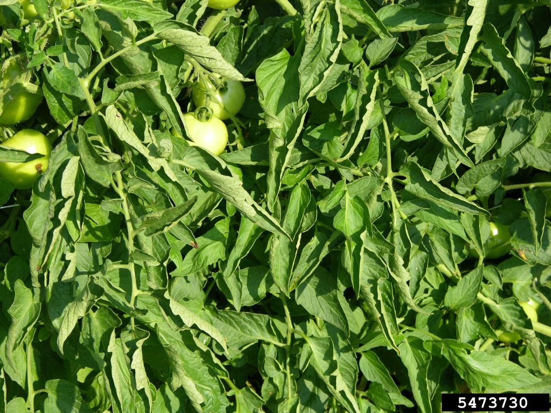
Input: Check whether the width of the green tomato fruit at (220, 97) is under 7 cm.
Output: Yes
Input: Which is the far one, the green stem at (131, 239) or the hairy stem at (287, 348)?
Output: The hairy stem
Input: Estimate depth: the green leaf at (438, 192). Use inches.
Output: Approximately 31.2 in
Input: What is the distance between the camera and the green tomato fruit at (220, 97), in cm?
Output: Approximately 82.6 cm
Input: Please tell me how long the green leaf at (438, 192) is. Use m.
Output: Approximately 0.083 m
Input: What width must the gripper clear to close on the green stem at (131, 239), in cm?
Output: Approximately 0.4 cm
